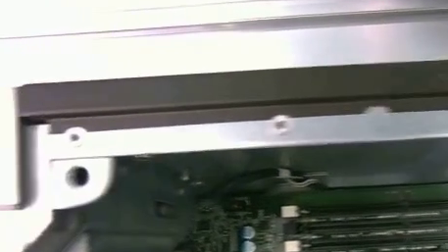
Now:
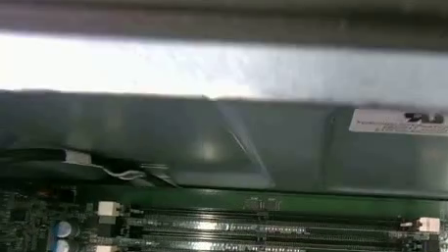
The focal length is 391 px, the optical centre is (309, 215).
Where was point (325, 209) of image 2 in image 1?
out of view
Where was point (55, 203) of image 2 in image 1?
[232, 212]
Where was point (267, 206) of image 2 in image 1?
[405, 197]
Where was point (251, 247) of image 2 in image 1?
[398, 231]
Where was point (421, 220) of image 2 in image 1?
out of view
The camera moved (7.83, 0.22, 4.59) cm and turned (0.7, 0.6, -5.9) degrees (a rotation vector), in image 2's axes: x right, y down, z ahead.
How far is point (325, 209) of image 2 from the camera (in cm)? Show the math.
In image 1: out of view, so can't triangulate
Depth by eye ≈ 19.2 cm
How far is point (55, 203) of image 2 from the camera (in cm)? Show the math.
In image 1: (232, 212)
Lens distortion: small
With the camera's turn undone = (232, 212) rotated by (-0.7, -0.6, 5.9) degrees = (228, 209)
Parallax in x = 228 − 55 = 173 px
Pixels from centre = 228 − 309 = -81 px
Depth = (focal length × move right − pixels from centre × move ahead) / parallax = (391 × 7.83 − (-81) × 4.59) / 173 = (3061.53 − (-371.79)) / 173 = 3433.32 / 173 = 19.8 cm
